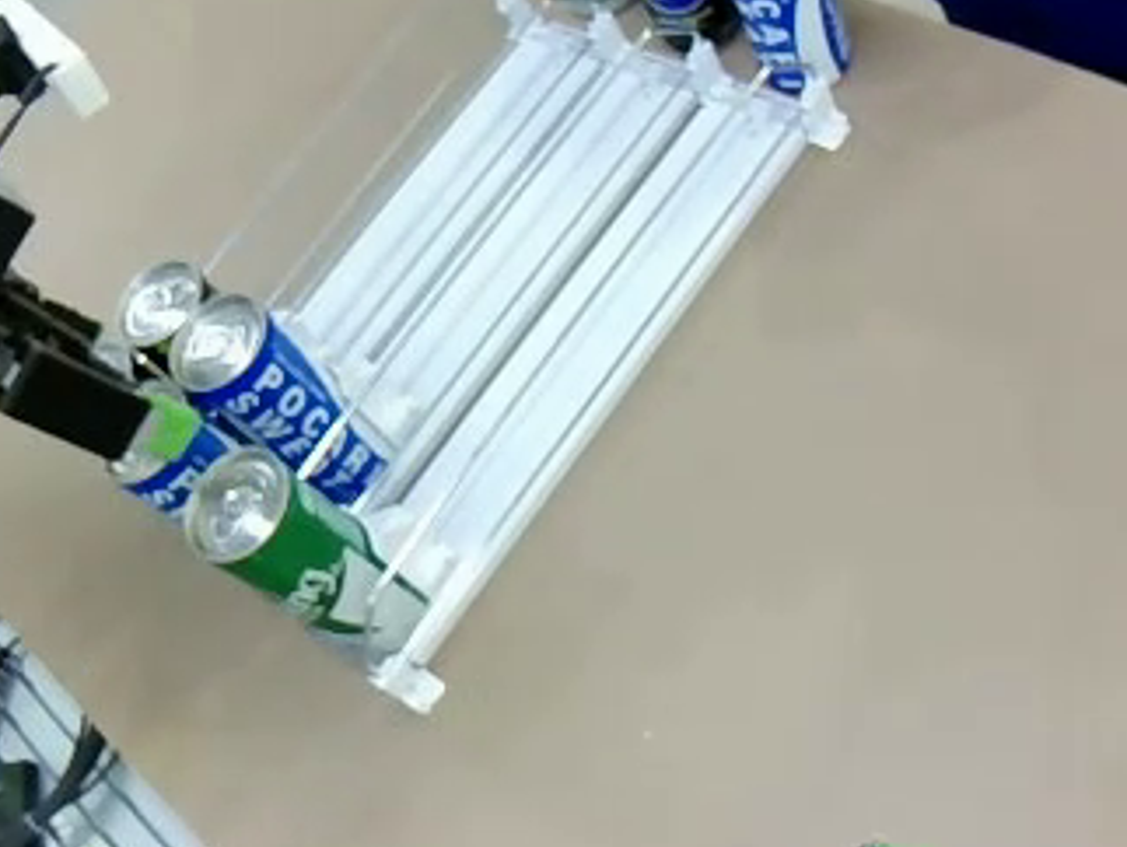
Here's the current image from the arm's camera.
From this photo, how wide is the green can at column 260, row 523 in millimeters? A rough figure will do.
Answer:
About 46mm.
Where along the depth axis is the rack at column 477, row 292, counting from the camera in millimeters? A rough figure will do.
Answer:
About 693mm.
